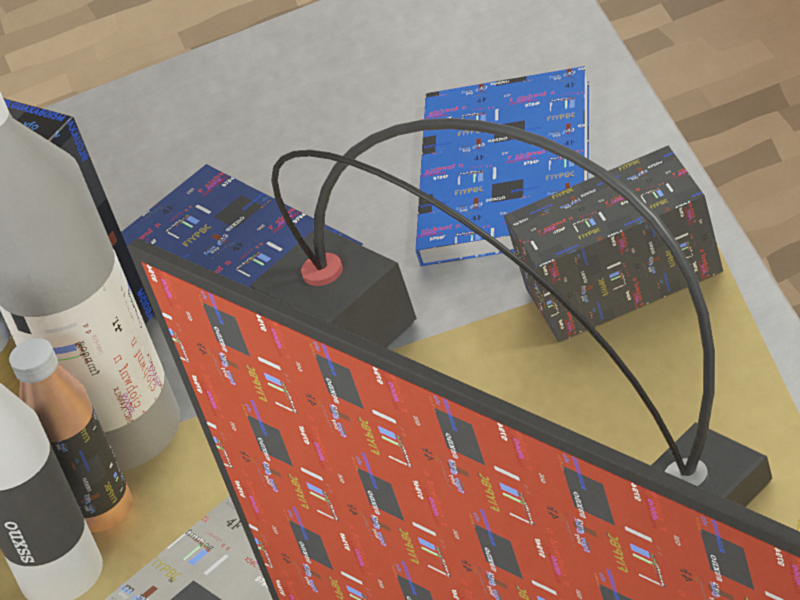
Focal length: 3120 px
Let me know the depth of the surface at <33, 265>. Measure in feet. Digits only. 6.9
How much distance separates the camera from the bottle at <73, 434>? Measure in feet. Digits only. 7.0
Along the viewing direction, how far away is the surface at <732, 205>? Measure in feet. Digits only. 11.3
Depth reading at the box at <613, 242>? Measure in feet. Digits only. 7.1
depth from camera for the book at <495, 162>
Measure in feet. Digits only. 7.7
